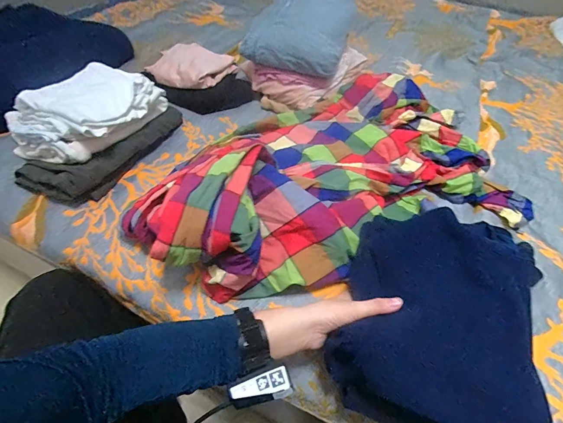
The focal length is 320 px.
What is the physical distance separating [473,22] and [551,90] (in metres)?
0.537

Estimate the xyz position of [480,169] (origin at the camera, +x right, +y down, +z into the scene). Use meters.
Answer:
(0.454, -0.097, 0.724)

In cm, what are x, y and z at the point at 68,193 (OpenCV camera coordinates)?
(-42.3, -3.5, 62.8)

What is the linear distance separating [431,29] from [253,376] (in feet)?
4.910

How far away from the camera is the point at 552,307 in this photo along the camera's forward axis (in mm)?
557

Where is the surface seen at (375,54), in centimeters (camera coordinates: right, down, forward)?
(33.9, -56.4, 114.0)

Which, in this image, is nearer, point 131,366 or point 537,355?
point 131,366

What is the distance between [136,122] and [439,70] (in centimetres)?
100.1

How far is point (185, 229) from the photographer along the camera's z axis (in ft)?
1.376

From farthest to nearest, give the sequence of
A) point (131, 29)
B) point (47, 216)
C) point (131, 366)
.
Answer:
point (131, 29) > point (47, 216) > point (131, 366)

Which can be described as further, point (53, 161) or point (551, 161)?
point (551, 161)

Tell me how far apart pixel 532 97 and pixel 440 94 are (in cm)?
29.5

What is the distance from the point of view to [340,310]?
0.400 metres

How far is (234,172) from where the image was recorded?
451 mm

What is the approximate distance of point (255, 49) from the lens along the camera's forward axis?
2.504 ft

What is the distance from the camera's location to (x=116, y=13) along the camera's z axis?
1.130m

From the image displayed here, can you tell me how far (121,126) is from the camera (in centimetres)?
66.3

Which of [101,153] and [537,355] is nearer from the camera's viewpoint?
[537,355]

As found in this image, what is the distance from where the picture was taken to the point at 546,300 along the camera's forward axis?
565 mm

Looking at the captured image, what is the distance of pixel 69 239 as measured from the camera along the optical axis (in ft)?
1.985

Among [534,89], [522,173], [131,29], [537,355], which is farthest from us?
[131,29]

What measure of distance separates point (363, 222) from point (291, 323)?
0.819ft

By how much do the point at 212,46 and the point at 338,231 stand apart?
0.882 m
